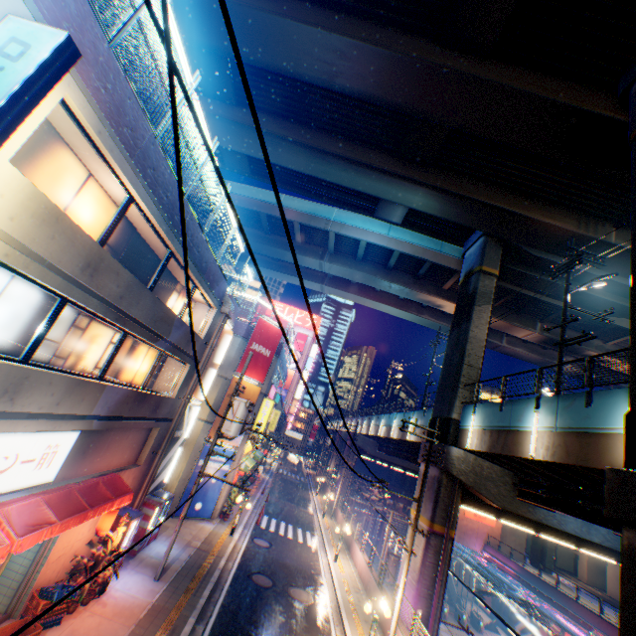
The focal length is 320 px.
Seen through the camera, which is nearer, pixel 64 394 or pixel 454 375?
pixel 64 394

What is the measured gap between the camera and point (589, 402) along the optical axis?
11.0 meters

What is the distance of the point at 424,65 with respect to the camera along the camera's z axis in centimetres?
1476

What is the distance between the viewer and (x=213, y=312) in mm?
16125

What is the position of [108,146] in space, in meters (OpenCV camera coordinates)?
(-4.44, -3.64, 6.75)

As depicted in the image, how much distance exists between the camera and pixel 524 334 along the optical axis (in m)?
32.3

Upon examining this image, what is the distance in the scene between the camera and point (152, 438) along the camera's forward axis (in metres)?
14.1

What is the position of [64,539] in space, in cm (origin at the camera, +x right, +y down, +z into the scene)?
(-795, 693, 996)

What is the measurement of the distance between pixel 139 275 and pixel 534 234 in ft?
78.2

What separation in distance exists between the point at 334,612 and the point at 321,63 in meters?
27.5

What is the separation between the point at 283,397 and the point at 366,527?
29145mm

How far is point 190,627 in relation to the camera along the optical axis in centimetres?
1103

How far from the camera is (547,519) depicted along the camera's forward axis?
17.4 meters

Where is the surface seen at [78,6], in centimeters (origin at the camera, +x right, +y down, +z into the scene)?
(-400, -519, 530)

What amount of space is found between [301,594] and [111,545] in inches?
400

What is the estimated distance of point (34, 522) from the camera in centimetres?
751

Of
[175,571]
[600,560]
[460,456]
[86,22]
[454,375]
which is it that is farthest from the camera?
[600,560]

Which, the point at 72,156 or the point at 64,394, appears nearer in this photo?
the point at 72,156

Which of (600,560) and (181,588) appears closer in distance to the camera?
(181,588)

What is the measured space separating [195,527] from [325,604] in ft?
27.9

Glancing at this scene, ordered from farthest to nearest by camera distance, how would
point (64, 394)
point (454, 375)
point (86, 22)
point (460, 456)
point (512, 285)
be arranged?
point (512, 285) → point (454, 375) → point (460, 456) → point (64, 394) → point (86, 22)

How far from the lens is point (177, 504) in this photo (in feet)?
64.3

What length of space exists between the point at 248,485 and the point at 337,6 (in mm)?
35425
